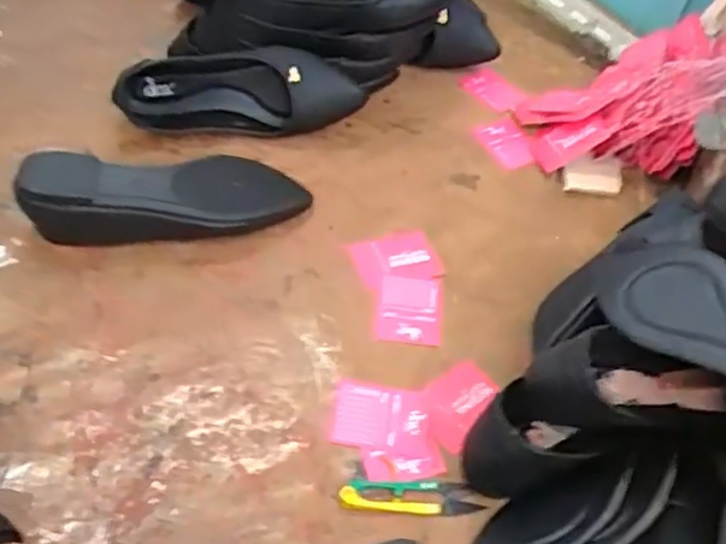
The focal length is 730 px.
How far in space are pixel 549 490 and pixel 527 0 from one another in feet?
2.29

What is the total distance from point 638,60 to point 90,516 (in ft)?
2.35

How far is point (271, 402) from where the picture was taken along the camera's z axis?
56.1 centimetres

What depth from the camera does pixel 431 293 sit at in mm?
649

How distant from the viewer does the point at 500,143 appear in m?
0.80

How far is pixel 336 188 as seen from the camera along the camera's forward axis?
0.74 m

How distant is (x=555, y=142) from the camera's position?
2.564 feet

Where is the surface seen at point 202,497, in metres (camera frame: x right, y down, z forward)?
(-0.111, 0.157, 0.505)

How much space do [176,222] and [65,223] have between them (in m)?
0.09

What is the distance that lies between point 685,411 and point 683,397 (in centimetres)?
1.0

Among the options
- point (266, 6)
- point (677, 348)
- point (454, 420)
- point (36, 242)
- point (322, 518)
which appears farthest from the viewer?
point (266, 6)

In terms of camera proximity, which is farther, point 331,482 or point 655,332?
point 331,482

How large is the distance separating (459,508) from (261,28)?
0.52m

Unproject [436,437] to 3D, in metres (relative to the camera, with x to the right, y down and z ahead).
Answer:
(0.056, 0.126, 0.554)

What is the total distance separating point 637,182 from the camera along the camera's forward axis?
760 mm

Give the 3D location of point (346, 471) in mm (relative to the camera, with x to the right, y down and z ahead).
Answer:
(-12, 146, 531)

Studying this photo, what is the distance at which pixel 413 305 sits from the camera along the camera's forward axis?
0.64 metres

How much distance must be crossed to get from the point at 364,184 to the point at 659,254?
0.31 meters

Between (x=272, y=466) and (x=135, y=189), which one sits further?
(x=135, y=189)

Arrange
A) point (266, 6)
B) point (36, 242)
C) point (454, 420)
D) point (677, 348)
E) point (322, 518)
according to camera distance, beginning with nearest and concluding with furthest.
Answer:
point (677, 348), point (322, 518), point (454, 420), point (36, 242), point (266, 6)

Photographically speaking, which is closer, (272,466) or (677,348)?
(677,348)

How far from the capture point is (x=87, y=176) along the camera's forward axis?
62.0 centimetres

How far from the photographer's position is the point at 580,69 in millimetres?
920
